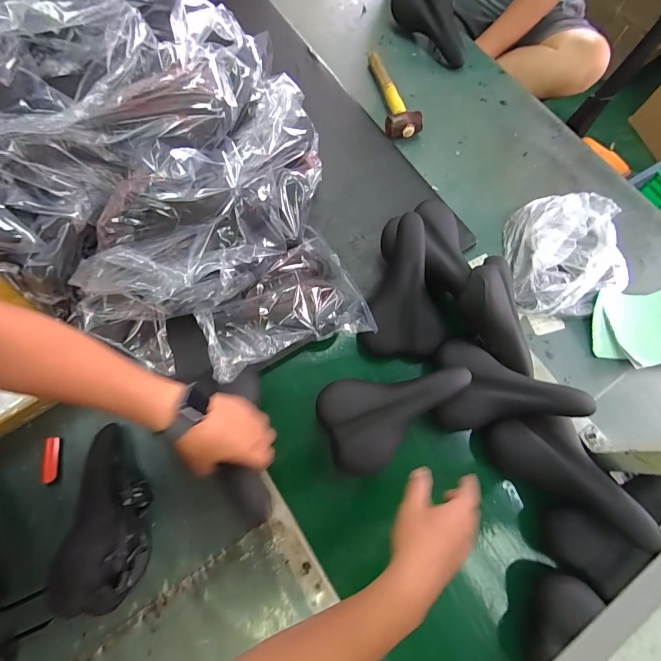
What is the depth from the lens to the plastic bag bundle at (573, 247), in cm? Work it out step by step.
Edge pixels: (503, 256), (623, 256)
Real size across the view ≈ 25.5 cm
Apparent size = 623 − 503 = 120 px
Focal length ≈ 350 px
Distance = focal length × real size ÷ apparent size = 350 × 25.5 ÷ 120 = 74.4 cm
